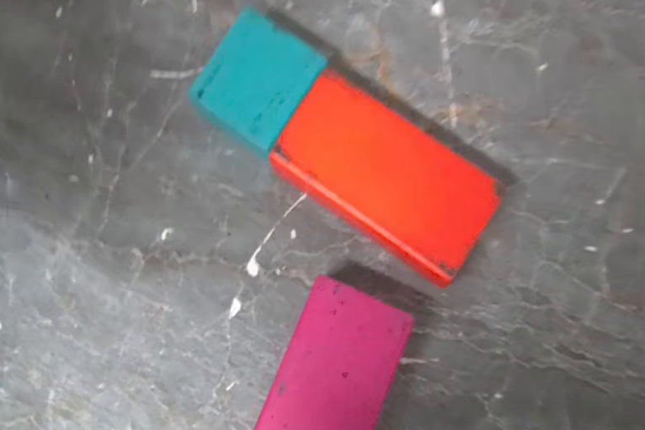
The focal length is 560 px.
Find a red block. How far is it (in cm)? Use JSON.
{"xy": [388, 177], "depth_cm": 15.3}
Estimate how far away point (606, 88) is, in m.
0.17
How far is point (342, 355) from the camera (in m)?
0.15
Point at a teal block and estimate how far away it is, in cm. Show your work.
Pixel: (260, 77)
Edge pixels: (223, 129), (290, 32)
Span in the image = sqrt((290 - 223)**2 + (129 - 32)**2) = 118 px
Actual span ~ 3.2 cm
Depth = focal length * actual span / span in the image = 560 * 3.2 / 118 = 15.2 cm
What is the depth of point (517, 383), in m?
0.16
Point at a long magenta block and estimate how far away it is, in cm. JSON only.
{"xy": [321, 410], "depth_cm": 14.7}
